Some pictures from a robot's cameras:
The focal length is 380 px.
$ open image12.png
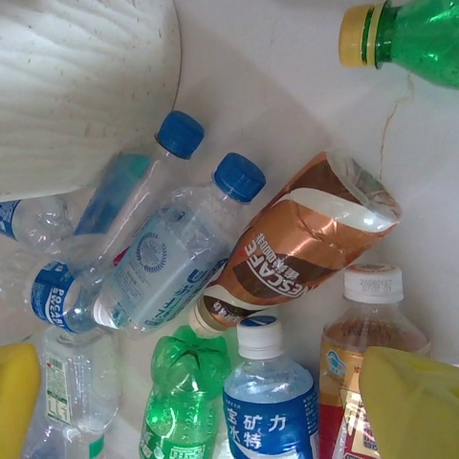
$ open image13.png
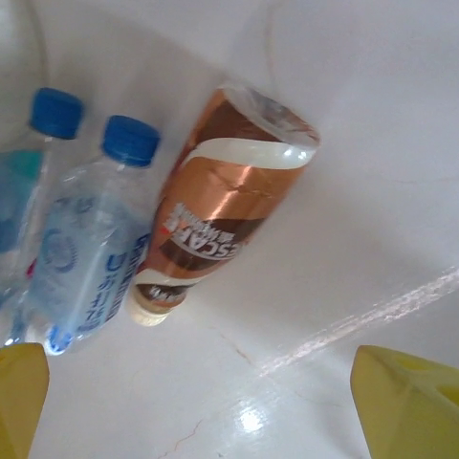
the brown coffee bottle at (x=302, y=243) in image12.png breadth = 54 mm.
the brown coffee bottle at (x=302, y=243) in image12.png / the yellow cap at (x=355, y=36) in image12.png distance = 109 mm.
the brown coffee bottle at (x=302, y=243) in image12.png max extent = 159 mm.
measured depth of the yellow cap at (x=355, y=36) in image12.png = 190 mm.
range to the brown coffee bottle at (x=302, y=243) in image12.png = 200 mm.
